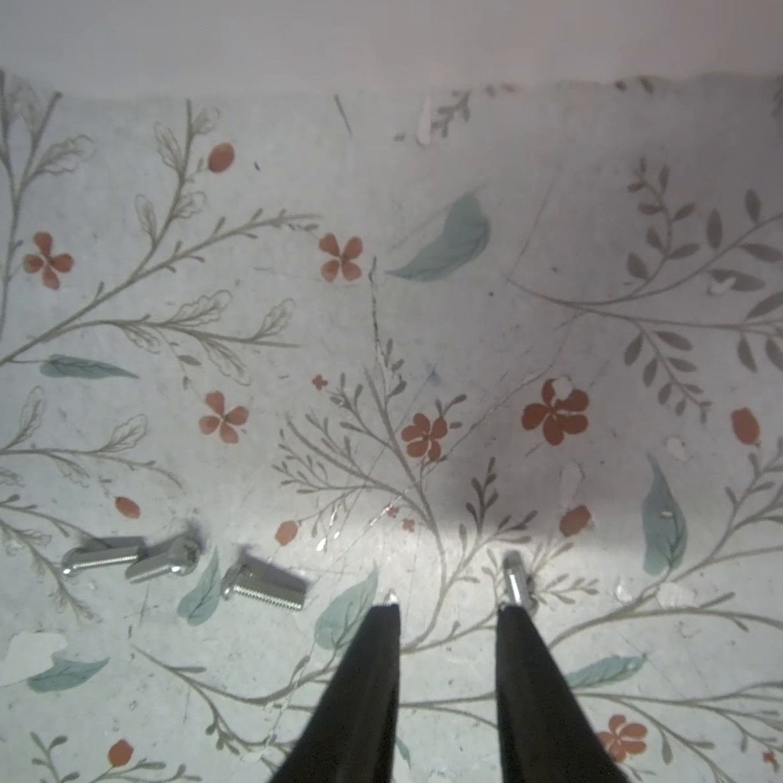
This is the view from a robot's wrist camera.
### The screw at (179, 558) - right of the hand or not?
No.

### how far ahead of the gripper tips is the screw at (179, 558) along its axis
About 3.0 cm along the axis.

